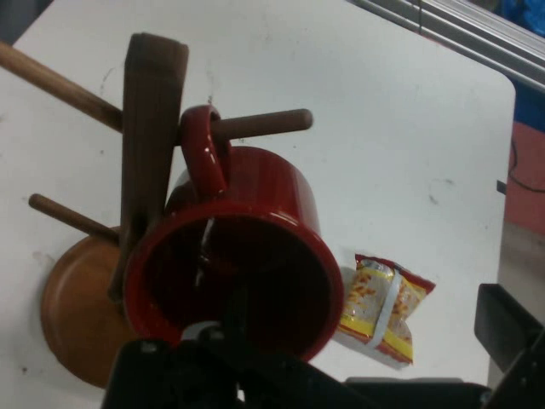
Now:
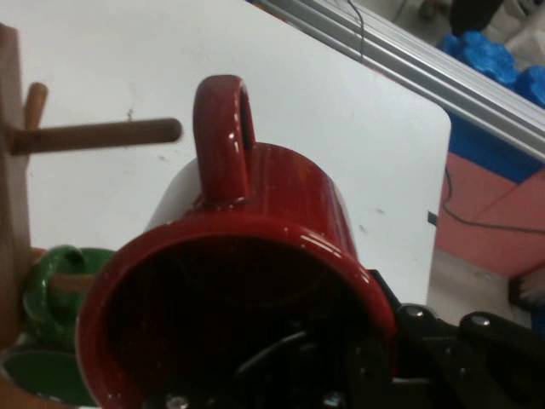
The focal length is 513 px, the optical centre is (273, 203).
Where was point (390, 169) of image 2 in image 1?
[456, 140]
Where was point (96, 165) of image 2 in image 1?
hidden
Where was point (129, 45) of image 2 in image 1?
[201, 35]
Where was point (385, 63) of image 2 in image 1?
[443, 33]
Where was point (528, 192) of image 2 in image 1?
out of view
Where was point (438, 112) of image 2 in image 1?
[502, 80]
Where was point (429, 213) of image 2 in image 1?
[498, 182]
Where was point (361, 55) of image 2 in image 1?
[419, 27]
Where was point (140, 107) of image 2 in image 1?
[216, 94]
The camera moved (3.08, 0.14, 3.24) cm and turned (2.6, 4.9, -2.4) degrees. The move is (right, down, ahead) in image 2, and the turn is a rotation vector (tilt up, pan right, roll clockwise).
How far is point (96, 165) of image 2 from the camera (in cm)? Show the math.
Same point in image 1: hidden, so can't triangulate
Depth by eye ≈ 50.2 cm
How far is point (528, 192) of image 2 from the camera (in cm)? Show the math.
Same point in image 1: out of view, so can't triangulate
Depth by eye ≈ 103.8 cm
